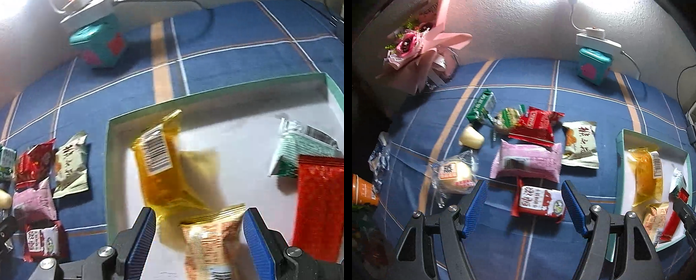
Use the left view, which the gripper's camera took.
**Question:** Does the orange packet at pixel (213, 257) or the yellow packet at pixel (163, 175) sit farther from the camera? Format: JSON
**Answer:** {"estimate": "yellow packet"}

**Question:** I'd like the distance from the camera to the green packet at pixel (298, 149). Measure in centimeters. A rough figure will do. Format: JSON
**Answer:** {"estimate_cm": 17}

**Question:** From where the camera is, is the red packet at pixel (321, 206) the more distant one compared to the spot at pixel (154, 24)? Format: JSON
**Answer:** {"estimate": false}

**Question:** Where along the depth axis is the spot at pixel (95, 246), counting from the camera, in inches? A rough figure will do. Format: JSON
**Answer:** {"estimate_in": 9}

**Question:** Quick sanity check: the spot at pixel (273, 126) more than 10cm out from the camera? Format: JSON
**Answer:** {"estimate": true}

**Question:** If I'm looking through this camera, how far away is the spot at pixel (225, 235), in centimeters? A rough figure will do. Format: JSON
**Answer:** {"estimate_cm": 15}

